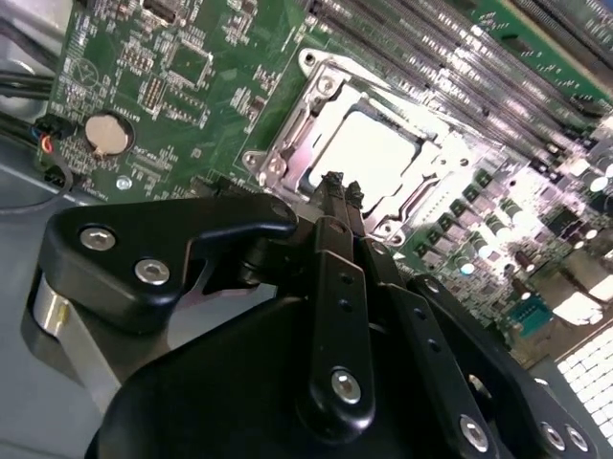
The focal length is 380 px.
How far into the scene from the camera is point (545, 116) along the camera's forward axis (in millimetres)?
180

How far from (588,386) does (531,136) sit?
13.9cm

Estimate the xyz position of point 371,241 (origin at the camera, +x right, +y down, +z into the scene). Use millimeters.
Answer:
(22, 5, 126)

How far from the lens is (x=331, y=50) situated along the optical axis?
0.549 feet

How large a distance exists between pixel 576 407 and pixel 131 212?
24.3 cm

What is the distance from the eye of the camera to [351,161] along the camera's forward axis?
0.186 m

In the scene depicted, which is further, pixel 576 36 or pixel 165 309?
pixel 576 36

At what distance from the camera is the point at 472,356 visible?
97 mm

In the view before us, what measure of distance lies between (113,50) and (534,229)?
237 millimetres

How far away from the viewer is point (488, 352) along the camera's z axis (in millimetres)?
95

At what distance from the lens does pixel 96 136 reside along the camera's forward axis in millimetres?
181

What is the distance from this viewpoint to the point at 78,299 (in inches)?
2.77

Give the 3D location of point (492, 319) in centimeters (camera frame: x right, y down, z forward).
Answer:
(12.7, 6.2, 25.4)

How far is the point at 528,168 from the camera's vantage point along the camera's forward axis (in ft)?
0.648

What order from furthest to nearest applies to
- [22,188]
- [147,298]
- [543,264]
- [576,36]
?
[543,264] → [22,188] → [576,36] → [147,298]

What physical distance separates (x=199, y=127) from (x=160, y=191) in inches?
1.71

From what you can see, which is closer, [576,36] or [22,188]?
[576,36]
